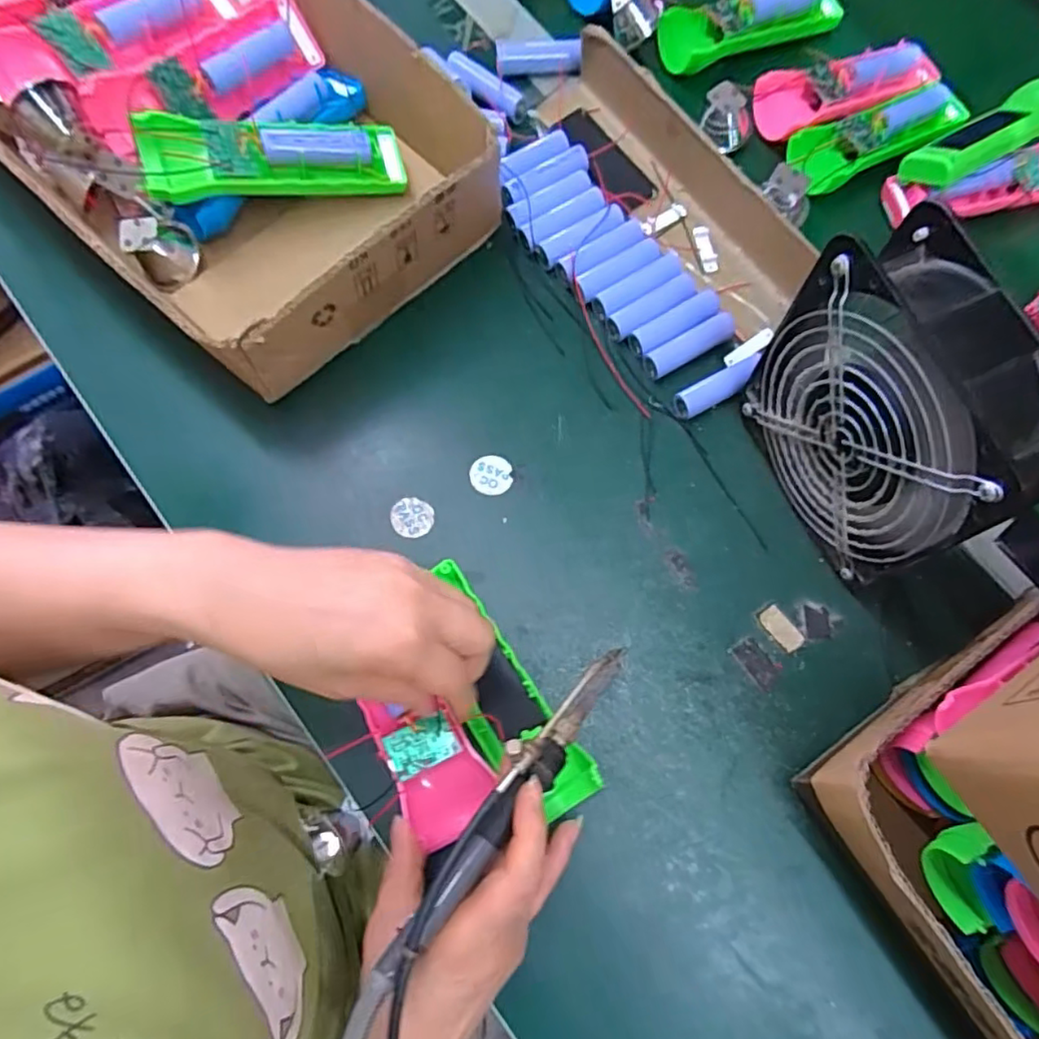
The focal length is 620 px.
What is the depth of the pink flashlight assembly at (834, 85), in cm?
47.9
